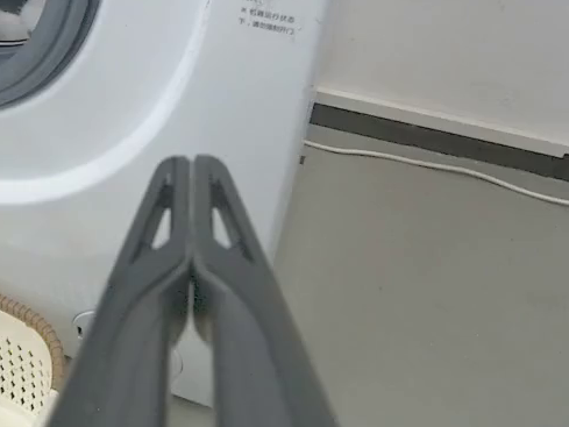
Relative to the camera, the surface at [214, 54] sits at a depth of 31 cm.
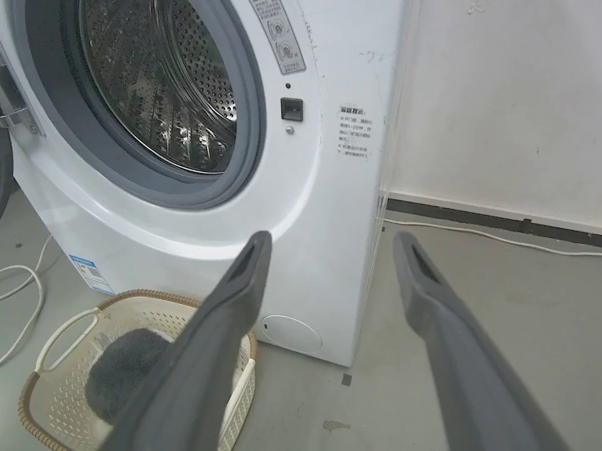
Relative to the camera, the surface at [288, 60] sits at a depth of 28 cm.
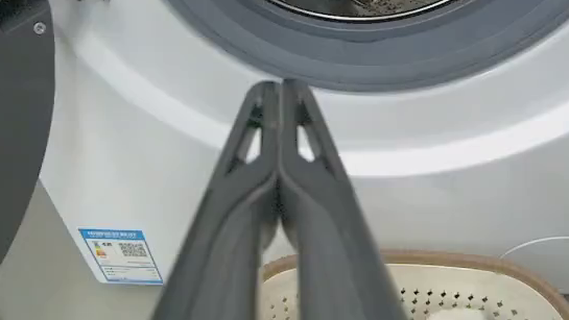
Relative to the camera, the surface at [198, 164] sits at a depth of 46 cm.
